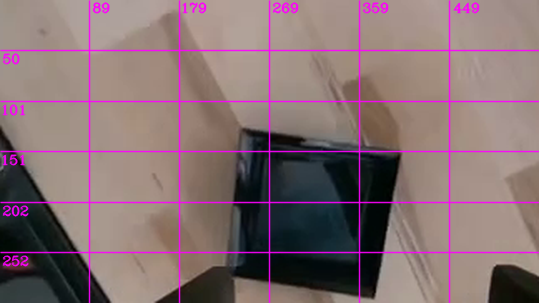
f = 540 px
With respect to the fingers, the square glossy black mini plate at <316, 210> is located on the left.
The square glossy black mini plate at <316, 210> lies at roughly 22 cm from the camera.
